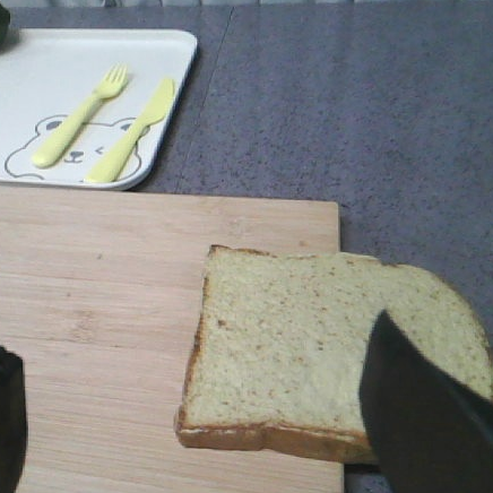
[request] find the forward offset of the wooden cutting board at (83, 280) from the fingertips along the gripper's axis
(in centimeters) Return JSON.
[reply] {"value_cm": 21}
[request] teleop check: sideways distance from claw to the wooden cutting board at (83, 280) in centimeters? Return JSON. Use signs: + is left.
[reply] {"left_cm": 6}
